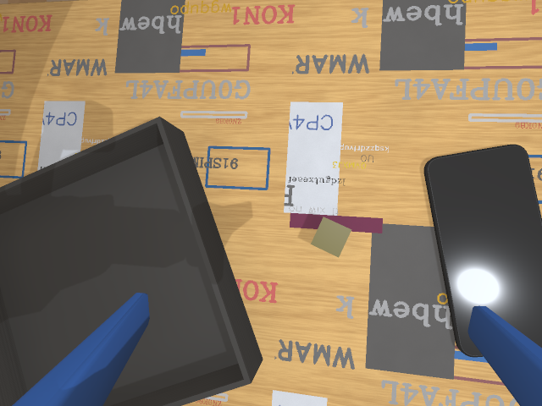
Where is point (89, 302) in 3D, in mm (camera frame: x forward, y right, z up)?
(332, -172, -94)

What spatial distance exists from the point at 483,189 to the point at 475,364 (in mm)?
138

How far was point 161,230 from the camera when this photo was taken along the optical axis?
0.32 meters

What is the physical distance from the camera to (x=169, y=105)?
335 mm

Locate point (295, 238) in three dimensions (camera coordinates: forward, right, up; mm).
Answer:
(307, 21, -31)

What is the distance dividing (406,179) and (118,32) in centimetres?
31.0

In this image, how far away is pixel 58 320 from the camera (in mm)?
336

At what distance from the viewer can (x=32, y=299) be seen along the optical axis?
1.121ft

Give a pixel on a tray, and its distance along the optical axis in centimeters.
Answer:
[112, 253], 33.1 centimeters

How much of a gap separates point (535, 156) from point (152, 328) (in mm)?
356

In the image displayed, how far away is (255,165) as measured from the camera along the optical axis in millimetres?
317

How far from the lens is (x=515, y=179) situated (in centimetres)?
27.3

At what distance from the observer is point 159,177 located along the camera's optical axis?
12.92 inches

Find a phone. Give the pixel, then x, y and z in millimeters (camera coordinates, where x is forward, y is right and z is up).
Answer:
(488, 238), at (274, 169, -27)

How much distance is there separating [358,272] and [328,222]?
0.05m

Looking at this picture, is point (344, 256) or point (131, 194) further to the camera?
point (131, 194)

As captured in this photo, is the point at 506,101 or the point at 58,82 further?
the point at 58,82

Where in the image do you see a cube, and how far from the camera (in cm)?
(331,237), 27.8 cm

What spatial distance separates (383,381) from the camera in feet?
0.94

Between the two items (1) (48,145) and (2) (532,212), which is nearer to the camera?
(2) (532,212)
